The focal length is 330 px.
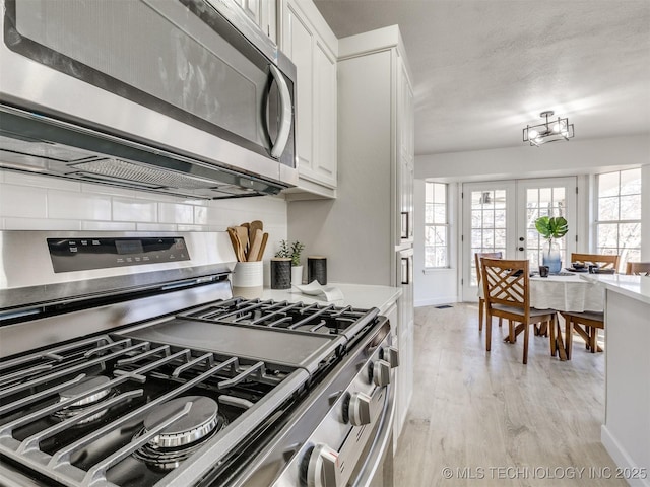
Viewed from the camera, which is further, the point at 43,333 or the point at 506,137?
the point at 506,137

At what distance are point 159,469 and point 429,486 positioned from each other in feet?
5.16

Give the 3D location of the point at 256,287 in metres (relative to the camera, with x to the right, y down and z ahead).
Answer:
(-0.29, 0.19, 1.43)

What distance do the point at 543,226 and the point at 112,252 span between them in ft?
12.4

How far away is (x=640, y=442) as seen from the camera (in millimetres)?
1458

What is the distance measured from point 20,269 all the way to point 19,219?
0.14 m

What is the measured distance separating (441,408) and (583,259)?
124 inches

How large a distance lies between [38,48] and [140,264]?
0.63 meters

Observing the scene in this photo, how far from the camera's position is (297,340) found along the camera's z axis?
2.60ft

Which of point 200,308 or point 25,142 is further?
point 200,308

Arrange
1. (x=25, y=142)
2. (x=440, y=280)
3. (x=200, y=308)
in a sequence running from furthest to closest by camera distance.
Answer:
(x=440, y=280) > (x=200, y=308) > (x=25, y=142)

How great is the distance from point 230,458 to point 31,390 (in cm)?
46

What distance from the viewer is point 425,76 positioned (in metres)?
2.77

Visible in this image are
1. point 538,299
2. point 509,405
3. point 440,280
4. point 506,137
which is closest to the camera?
point 509,405

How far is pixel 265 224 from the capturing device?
1802 mm

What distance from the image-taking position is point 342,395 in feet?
2.22

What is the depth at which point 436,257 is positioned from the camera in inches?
220

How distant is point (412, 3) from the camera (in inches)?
74.4

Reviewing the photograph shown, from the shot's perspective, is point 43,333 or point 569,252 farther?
point 569,252

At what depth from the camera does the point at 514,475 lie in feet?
5.30

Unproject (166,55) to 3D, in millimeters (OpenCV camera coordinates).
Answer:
(-331, -393, 692)

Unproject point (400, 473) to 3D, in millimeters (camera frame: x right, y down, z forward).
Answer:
(369, 1121, 1618)

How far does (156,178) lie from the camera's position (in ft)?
3.02
